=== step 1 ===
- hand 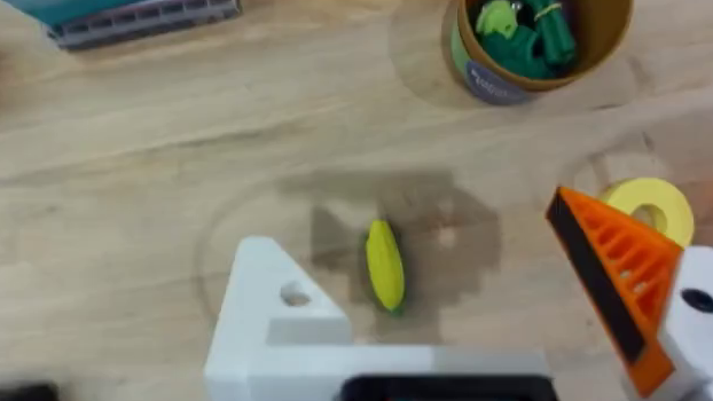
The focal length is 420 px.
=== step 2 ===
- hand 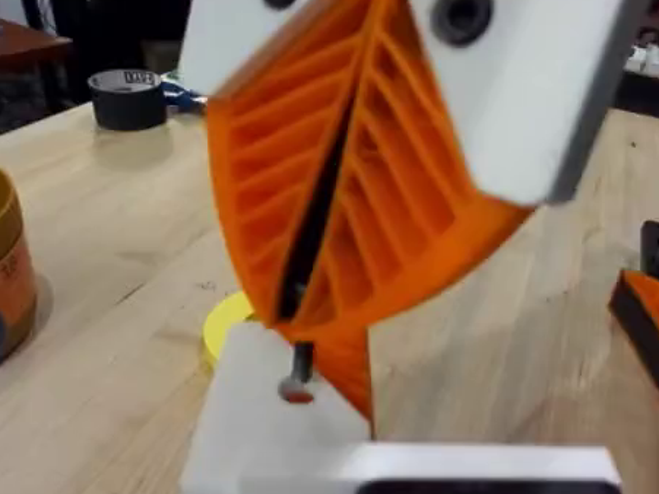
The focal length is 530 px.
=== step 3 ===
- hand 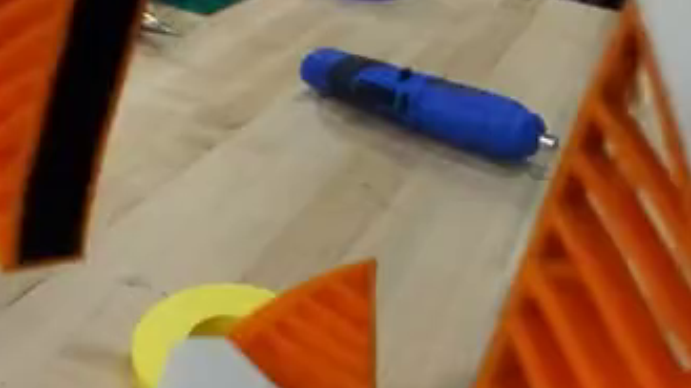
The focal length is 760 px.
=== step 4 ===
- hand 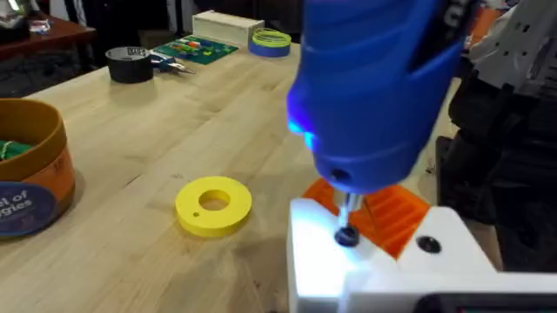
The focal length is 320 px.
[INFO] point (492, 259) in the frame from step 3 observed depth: 47.9 cm
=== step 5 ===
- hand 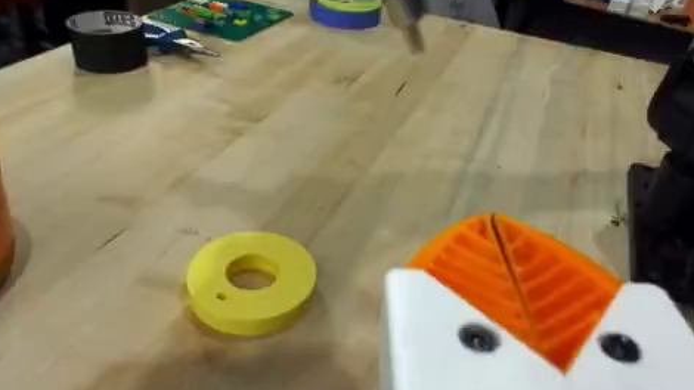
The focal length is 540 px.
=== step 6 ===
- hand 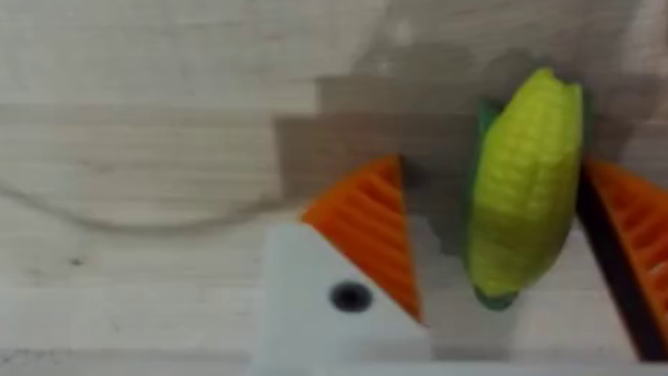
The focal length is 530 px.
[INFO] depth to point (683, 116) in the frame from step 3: 10.5 cm
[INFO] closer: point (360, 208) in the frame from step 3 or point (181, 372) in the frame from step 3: Point (181, 372) in the frame from step 3
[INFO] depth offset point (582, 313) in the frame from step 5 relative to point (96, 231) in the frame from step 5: -29.7 cm
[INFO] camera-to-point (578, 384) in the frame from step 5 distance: 10.2 cm
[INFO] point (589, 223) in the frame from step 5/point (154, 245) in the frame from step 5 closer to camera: Point (154, 245) in the frame from step 5
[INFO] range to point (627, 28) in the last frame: 14.8 cm
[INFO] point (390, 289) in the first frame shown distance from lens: 39.3 cm
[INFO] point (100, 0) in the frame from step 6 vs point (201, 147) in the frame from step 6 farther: Point (201, 147) in the frame from step 6
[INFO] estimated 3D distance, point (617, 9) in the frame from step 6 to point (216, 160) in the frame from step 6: 13.0 cm
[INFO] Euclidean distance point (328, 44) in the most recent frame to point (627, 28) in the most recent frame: 8.6 cm
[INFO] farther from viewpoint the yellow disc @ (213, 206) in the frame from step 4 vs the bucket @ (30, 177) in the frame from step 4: The yellow disc
